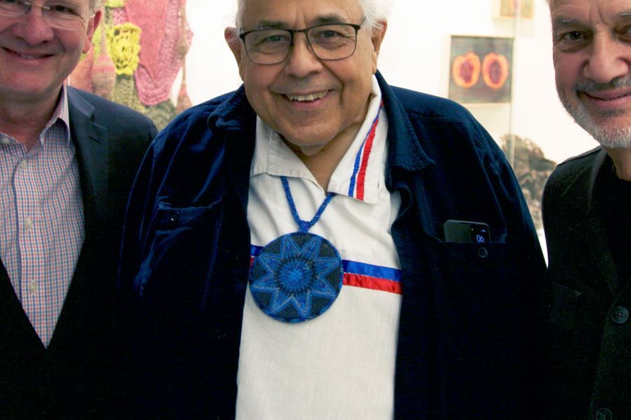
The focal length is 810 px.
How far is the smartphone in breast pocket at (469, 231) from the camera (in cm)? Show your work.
Edges: (443, 231), (490, 231)
Real size ≈ 9.0 cm
Size in pixels = 490 - 443 = 47 px
Depth = focal length * real size / size in pixels = 810 * 9.0 / 47 = 155.1 cm
